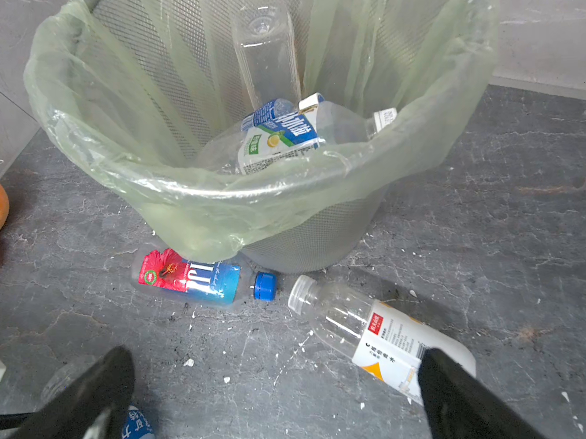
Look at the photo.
<question>Moving your eyes upward from the bottom of the picture, which do you hit first: the red-and-blue-label bottle seen at (x=194, y=276) or the green-and-blue-label bottle seen at (x=280, y=133)?</question>
<answer>the red-and-blue-label bottle</answer>
<question>For someone behind the camera facing the same way, is the red-and-blue-label bottle seen at (x=194, y=276) on their left-hand side?</question>
<answer>yes</answer>
<question>Suppose a coordinate system puts the green-and-blue-label bottle seen at (x=280, y=133) at a higher x than the white-label bottle seen at (x=381, y=329). Toward which image side, right or left, does x increase?</question>
<answer>left</answer>
<question>If this photo were mirrored horizontally, which would appear on the right, the white-label bottle seen at (x=381, y=329) or the green-and-blue-label bottle seen at (x=280, y=133)?</question>
<answer>the green-and-blue-label bottle</answer>
<question>Counting pixel rows from the top of the image, which of the white-label bottle seen at (x=381, y=329) or the green-and-blue-label bottle seen at (x=280, y=133) has the lower row index?</question>
<answer>the green-and-blue-label bottle</answer>
